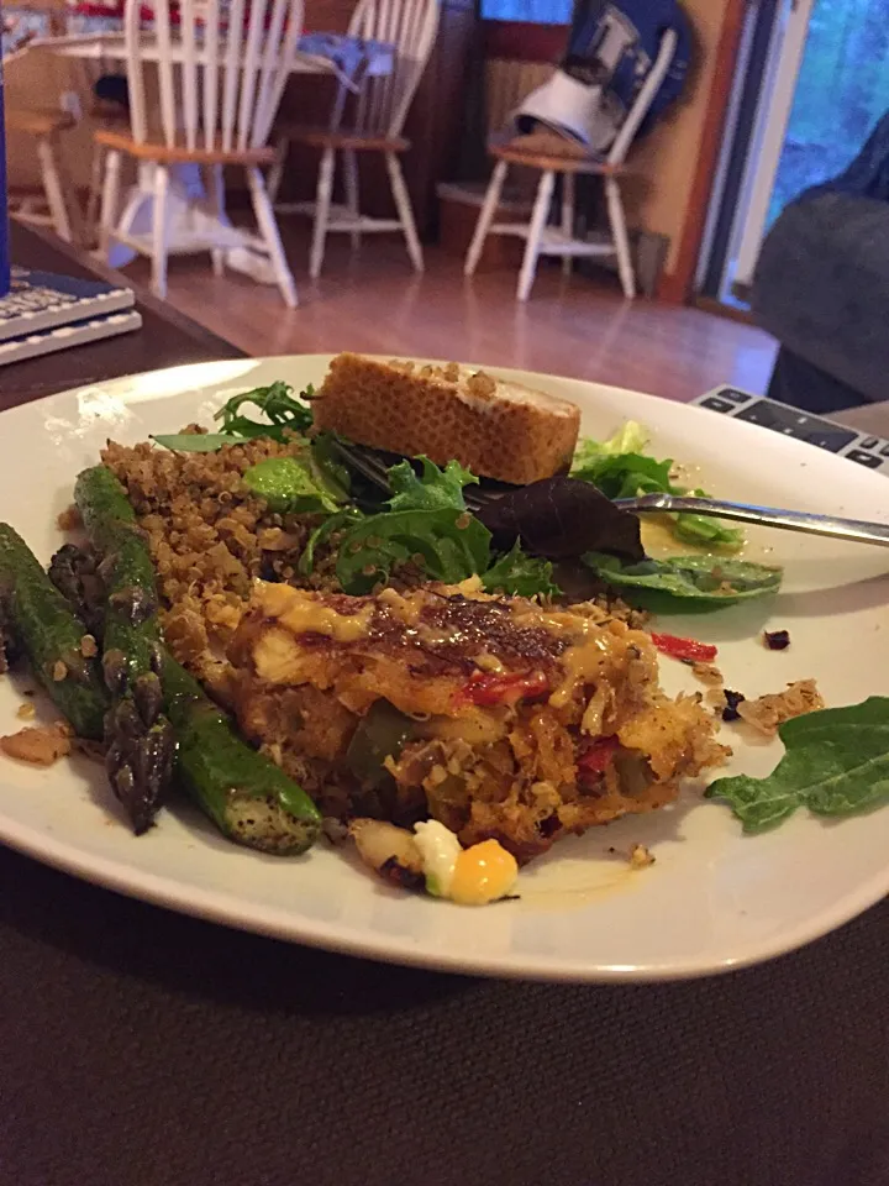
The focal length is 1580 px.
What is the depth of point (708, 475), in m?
0.532
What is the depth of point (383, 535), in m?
0.439
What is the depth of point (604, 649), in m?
0.336
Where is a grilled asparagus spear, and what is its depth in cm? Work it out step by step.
Pixel: (129, 649)
Edge pixels: (104, 466), (148, 827)
Apparent size = sqrt((148 - 104)**2 + (827 - 466)**2) = 364 px
True size ~ 8.2 cm
Distance = focal length * true size / apparent size = 1580 * 8.2 / 364 = 35.6 cm
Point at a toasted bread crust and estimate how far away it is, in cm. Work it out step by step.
Pixel: (448, 418)
Edge pixels: (320, 391), (574, 445)
Apparent size = sqrt((574 - 320)**2 + (445 - 391)**2) = 260 px
True size ~ 8.3 cm
Distance = focal length * true size / apparent size = 1580 * 8.3 / 260 = 50.4 cm
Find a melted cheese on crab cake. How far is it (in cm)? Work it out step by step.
Pixel: (466, 709)
Edge pixels: (236, 672), (721, 754)
Apparent size = sqrt((721 - 236)**2 + (754 - 672)**2) = 492 px
True size ~ 10.4 cm
Distance = focal length * true size / apparent size = 1580 * 10.4 / 492 = 33.4 cm
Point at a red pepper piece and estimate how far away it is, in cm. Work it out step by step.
Pixel: (503, 688)
Edge pixels: (457, 693), (548, 683)
Apparent size = sqrt((548 - 457)**2 + (693 - 683)**2) = 92 px
True size ~ 1.9 cm
Distance = focal length * true size / apparent size = 1580 * 1.9 / 92 = 32.6 cm
